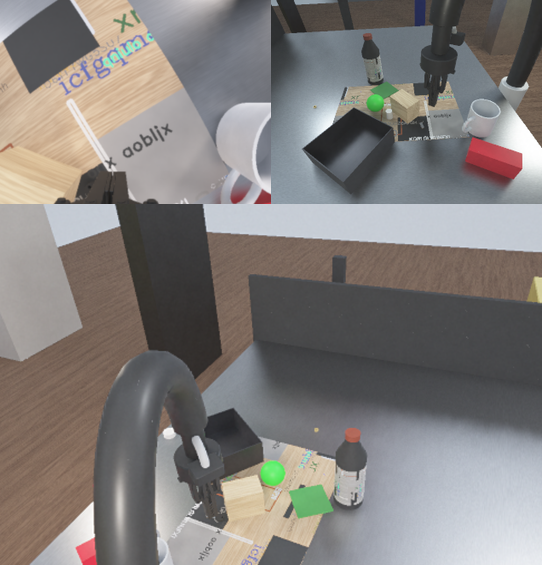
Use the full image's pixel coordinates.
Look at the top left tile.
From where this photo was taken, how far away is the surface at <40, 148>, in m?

The surface at <40, 148> sits about 0.222 m away.

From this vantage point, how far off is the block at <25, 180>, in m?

Somewhere near 0.156 m.

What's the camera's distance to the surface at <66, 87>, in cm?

I'd say 22.3 cm.

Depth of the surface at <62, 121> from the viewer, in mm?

222 mm or so.

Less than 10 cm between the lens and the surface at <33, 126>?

no

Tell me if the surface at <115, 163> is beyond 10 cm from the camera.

yes

